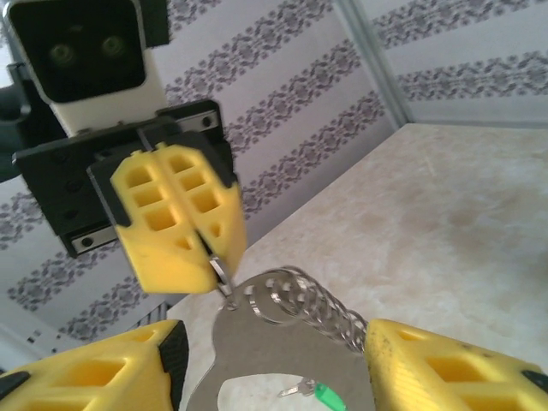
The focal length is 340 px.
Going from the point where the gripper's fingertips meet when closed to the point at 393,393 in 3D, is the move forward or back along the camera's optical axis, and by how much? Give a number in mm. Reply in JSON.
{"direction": "back", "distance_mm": 20}

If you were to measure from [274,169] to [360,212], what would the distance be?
25.3cm

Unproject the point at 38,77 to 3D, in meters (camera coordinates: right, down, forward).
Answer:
(-0.089, -0.050, 0.126)

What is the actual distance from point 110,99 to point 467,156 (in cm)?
57.0

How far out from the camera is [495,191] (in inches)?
18.15

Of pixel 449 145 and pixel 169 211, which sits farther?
pixel 449 145

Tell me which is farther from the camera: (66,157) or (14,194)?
(14,194)

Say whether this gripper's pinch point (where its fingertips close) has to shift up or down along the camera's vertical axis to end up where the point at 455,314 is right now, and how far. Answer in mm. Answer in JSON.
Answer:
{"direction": "down", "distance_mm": 77}

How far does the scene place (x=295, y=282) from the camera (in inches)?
5.17

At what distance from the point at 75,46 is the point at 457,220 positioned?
1.551 ft

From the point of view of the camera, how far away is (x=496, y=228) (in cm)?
41.1

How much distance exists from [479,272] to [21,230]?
0.783 m

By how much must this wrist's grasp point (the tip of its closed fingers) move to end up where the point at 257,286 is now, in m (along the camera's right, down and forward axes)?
(-0.007, -0.006, 0.036)

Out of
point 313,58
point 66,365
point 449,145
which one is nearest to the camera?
point 66,365

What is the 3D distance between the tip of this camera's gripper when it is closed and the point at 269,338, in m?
0.045

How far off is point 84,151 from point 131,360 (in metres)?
0.113

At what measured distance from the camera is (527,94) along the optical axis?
0.531 m

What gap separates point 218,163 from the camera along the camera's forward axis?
5.89 inches

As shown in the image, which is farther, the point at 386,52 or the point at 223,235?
the point at 386,52

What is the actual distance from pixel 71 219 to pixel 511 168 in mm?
542

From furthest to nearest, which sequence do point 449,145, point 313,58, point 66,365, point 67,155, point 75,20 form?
point 313,58 > point 449,145 > point 67,155 > point 75,20 > point 66,365

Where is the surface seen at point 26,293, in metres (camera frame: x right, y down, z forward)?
(-0.515, 0.175, 0.694)

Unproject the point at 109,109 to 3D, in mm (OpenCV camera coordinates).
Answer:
(-75, -45, 152)

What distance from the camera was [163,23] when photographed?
0.142 m

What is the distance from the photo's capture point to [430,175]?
0.576 metres

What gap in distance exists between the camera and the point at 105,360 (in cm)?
7.1

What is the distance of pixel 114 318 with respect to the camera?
761mm
